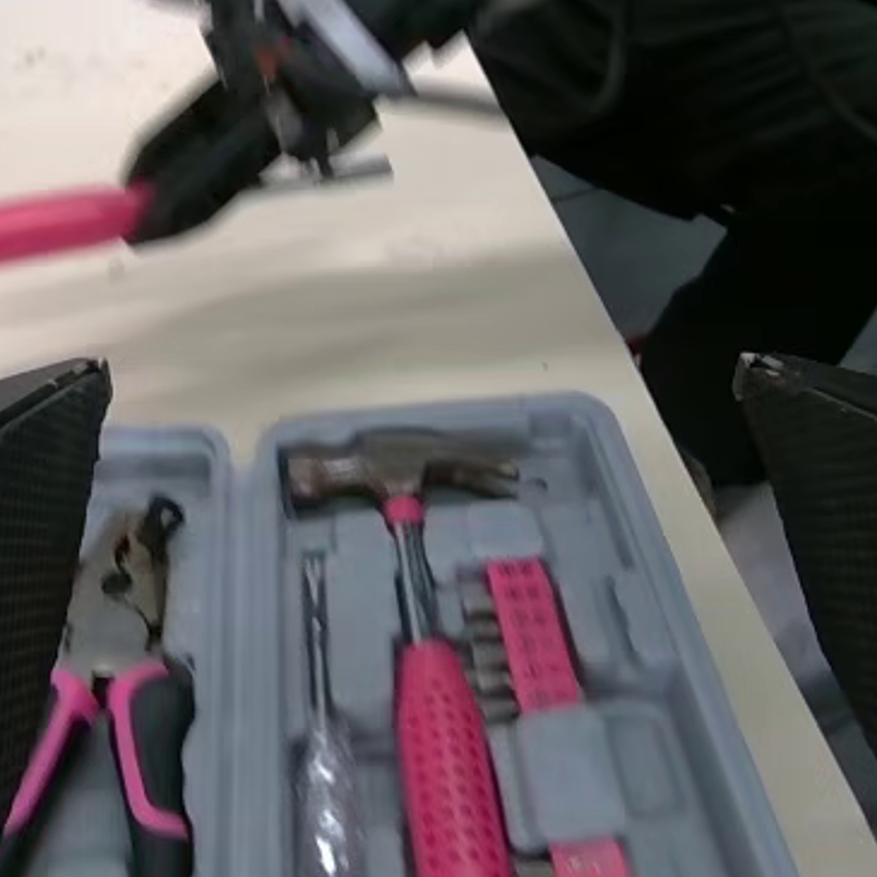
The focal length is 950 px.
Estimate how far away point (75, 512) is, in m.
0.09
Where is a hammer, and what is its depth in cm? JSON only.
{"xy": [460, 844], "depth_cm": 21.5}
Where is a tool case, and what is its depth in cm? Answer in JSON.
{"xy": [635, 767], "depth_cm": 23.6}
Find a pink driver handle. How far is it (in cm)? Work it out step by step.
Location: (443, 748)
Endpoints: (401, 771), (489, 756)
Apparent size = sqrt((489 - 401)^2 + (771 - 756)^2) = 89 px
Actual size: about 2.2 cm
Depth = focal length * actual size / apparent size = 950 * 2.2 / 89 = 23.5 cm
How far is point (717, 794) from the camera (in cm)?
22.4
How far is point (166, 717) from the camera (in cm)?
24.4
